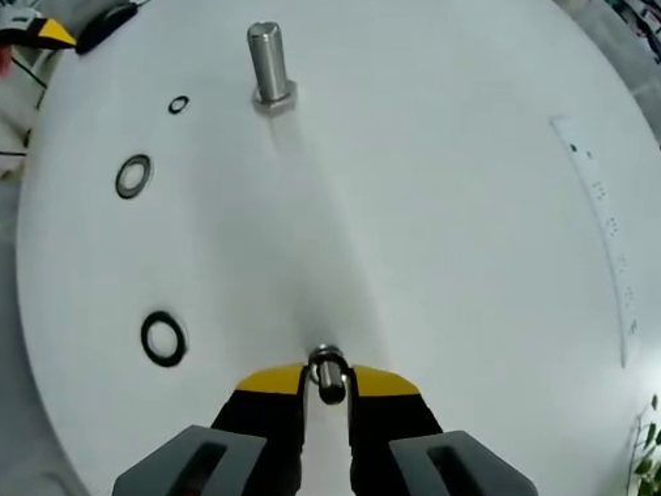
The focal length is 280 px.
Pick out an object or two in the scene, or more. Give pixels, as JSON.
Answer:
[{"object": "small upright bolt", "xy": [329, 371]}]

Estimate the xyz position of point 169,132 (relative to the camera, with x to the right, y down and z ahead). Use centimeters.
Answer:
(-11.9, -8.7, 16.8)

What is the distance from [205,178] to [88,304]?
0.130 m

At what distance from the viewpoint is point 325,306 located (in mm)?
151

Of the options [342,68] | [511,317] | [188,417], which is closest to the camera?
[188,417]

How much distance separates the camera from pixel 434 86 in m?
0.189

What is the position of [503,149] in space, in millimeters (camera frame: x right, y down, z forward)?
(140, -79, 182)

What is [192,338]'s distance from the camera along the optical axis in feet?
0.468

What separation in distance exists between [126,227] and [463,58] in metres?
0.327

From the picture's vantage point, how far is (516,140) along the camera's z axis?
0.186m

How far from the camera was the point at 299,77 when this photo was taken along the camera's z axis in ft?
0.599

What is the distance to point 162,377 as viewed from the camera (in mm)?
136

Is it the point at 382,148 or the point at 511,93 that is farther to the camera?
the point at 511,93

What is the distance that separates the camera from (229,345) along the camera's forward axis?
144 mm

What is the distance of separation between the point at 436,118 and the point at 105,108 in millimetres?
294

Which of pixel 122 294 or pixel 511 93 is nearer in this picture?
pixel 122 294

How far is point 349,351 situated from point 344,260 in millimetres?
52

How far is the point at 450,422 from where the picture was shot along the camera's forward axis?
0.140 metres
